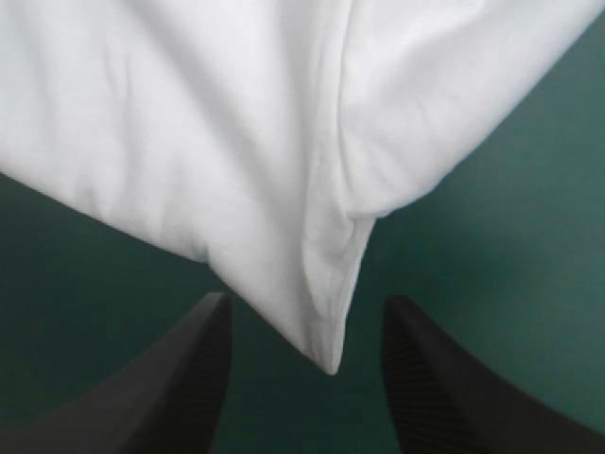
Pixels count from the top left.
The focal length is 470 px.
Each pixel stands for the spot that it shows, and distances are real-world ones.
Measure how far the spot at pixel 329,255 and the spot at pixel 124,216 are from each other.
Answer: Roughly 3.2 in.
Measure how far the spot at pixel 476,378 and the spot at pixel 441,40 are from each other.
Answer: Roughly 3.8 in.
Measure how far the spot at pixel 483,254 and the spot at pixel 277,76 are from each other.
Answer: Roughly 3.7 in.
